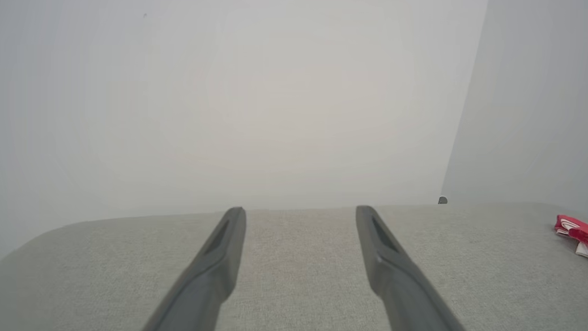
distant one of the surface at column 16, row 129, the surface at column 541, row 284: The surface at column 16, row 129
the surface at column 250, row 198 distance to camera: 782 mm
distance camera to the surface at column 144, row 167: 721 mm
farther target (the surface at column 349, row 90, the surface at column 55, row 236): The surface at column 349, row 90
the surface at column 507, row 67 z-depth: 742 mm
the surface at column 250, row 198–the surface at column 507, row 67 distance: 808 mm
